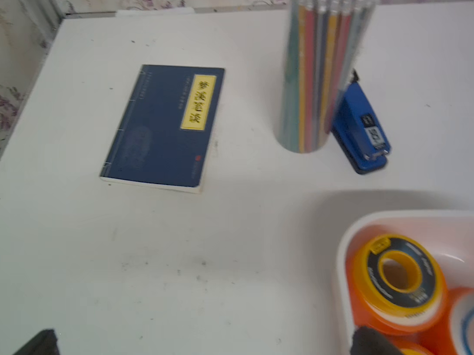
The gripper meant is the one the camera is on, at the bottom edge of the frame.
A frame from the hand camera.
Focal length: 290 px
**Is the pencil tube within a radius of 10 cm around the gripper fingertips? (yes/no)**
no

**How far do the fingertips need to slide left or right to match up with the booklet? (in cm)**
left: 7 cm

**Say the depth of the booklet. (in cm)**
roughly 38 cm

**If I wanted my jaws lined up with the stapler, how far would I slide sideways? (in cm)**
right: 16 cm

